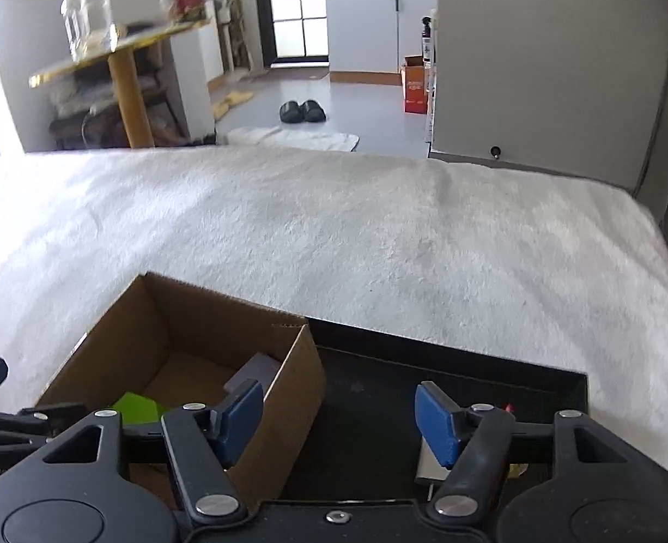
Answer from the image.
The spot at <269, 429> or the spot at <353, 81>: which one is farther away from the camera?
The spot at <353, 81>.
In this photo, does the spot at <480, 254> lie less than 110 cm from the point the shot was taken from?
Yes.
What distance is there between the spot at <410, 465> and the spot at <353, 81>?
275.8 cm.
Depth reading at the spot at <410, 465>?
27.1 cm.
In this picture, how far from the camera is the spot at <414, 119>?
202.4 cm.
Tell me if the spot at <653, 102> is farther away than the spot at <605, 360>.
Yes.
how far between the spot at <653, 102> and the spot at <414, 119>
123.2 cm.
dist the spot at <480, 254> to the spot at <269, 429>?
34.0 cm.
